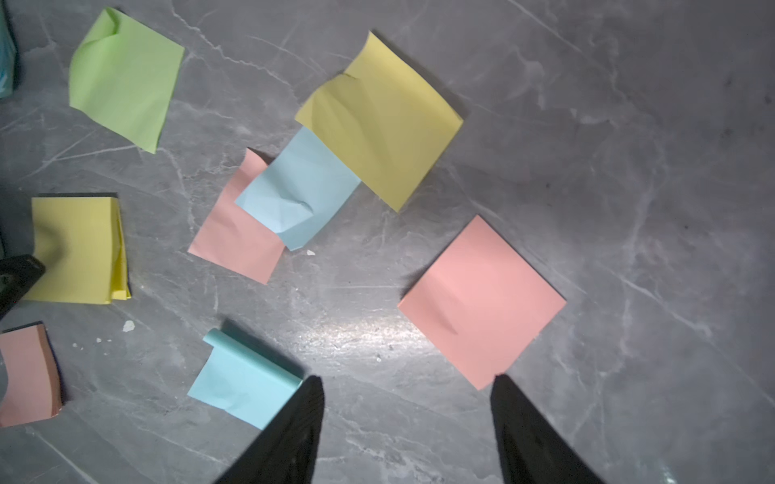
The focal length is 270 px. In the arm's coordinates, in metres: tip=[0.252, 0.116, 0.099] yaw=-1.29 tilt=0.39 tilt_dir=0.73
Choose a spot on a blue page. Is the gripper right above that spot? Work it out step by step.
Blue page: pixel (294, 197)
Spot straight below the gripper: (423, 303)
Gap right in the image ≈ -0.087 m
Gap up in the image ≈ 0.064 m
Image right, in the arm's axes = (cos(yaw), sin(yaw)) = (cos(-1.29), sin(-1.29)) = (0.277, -0.961)
Image up, in the arm's axes = (-sin(yaw), cos(yaw)) = (0.961, 0.277)
Move = gap right · image right + gap up · image up = -0.087 · (0.277, -0.961) + 0.064 · (0.961, 0.277) = (0.037, 0.101) m
Target = tip + move = (0.252, 0.116) + (0.037, 0.101) = (0.289, 0.217) m
Distance to move = √(0.037² + 0.101²) = 0.108 m
Lined up (within 0.02 m)? 0.108 ≥ 0.02, so no
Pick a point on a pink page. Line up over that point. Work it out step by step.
Pink page: pixel (480, 303)
Spot straight below the gripper: (423, 303)
Gap right in the image ≈ 0.036 m
Gap up in the image ≈ 0.001 m
Image right, in the arm's axes = (cos(yaw), sin(yaw)) = (cos(-1.29), sin(-1.29)) = (0.277, -0.961)
Image up, in the arm's axes = (-sin(yaw), cos(yaw)) = (0.961, 0.277)
Move = gap right · image right + gap up · image up = 0.036 · (0.277, -0.961) + 0.001 · (0.961, 0.277) = (0.011, -0.034) m
Target = tip + move = (0.252, 0.116) + (0.011, -0.034) = (0.263, 0.082) m
Distance to move = √(0.011² + (-0.034)²) = 0.036 m
Lined up before the move (within 0.02 m)? 0.036 ≥ 0.02, so no
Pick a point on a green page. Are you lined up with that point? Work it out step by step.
Green page: pixel (125, 64)
Spot straight below the gripper: (423, 303)
Gap right in the image ≈ -0.220 m
Gap up in the image ≈ 0.152 m
Image right, in the arm's axes = (cos(yaw), sin(yaw)) = (cos(-1.29), sin(-1.29)) = (0.277, -0.961)
Image up, in the arm's axes = (-sin(yaw), cos(yaw)) = (0.961, 0.277)
Move = gap right · image right + gap up · image up = -0.220 · (0.277, -0.961) + 0.152 · (0.961, 0.277) = (0.085, 0.254) m
Target = tip + move = (0.252, 0.116) + (0.085, 0.254) = (0.337, 0.370) m
Distance to move = √(0.085² + 0.254²) = 0.268 m
Lined up (within 0.02 m)? 0.268 ≥ 0.02, so no
